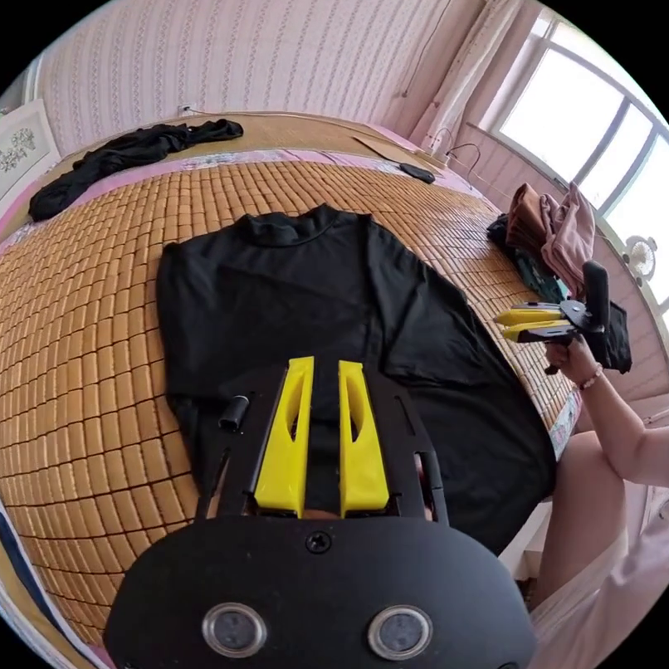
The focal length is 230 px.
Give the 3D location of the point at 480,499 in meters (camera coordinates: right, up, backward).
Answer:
(0.193, -0.206, -0.218)

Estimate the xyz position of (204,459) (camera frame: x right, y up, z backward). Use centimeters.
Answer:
(-12.2, -11.4, -17.6)

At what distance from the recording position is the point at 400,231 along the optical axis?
0.494 metres

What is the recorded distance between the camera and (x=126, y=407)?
0.180 meters

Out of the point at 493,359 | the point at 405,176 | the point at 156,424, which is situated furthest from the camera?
the point at 405,176

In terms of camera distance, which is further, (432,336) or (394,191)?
(394,191)

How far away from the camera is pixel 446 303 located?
388mm

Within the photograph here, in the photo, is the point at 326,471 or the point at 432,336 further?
the point at 432,336

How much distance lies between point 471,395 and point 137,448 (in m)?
0.423

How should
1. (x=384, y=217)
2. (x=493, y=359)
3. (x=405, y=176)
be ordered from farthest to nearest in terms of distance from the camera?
(x=405, y=176), (x=384, y=217), (x=493, y=359)

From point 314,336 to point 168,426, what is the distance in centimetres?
19.1

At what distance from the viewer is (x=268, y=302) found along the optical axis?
11.56 inches

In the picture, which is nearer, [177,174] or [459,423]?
[459,423]

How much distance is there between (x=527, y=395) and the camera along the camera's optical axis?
0.333 metres

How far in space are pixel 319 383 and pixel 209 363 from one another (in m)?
0.122

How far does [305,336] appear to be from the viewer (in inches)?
10.97

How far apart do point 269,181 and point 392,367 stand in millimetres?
517

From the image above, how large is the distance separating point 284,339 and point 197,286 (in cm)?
13.5

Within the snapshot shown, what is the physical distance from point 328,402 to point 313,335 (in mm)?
85

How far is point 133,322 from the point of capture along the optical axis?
0.748ft

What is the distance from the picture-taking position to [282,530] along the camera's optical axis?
0.043 m

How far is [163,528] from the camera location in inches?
5.13

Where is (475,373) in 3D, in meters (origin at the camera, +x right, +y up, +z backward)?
(0.221, -0.057, -0.324)
